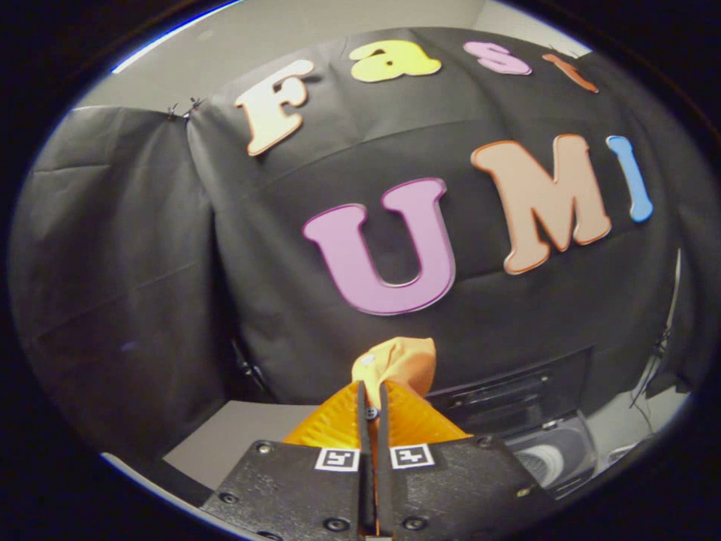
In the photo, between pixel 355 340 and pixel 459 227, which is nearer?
pixel 459 227

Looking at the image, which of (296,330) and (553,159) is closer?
(553,159)

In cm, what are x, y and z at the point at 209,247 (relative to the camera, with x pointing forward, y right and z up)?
(54.3, -38.7, 7.1)

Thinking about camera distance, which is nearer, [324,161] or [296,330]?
[324,161]

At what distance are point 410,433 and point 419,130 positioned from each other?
54.2 cm

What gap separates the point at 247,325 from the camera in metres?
0.588

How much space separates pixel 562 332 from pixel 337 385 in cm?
60.9

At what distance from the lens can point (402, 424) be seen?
0.085 metres

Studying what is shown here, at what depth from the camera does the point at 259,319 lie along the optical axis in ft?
1.915

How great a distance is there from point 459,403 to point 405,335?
24.1 cm

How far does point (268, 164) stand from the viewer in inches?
20.11

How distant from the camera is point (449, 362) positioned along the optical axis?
530mm

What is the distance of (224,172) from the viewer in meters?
0.535

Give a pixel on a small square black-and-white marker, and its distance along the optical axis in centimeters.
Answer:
(337, 459), 5.6 centimeters

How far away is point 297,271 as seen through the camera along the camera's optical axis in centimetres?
55.0

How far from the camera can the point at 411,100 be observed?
0.407 meters

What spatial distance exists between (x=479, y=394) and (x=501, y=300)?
9.73 inches

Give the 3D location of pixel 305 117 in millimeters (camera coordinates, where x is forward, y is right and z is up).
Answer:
(467, -136, 418)
